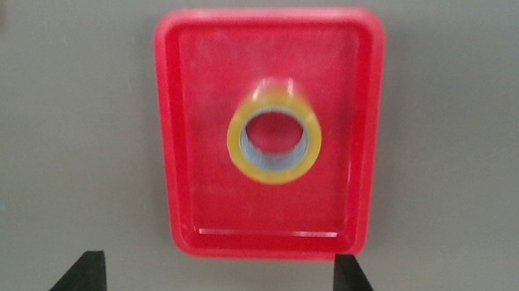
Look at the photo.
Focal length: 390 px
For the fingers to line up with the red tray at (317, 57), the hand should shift ten centimetres right.
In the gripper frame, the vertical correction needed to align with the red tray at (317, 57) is ten centimetres up.
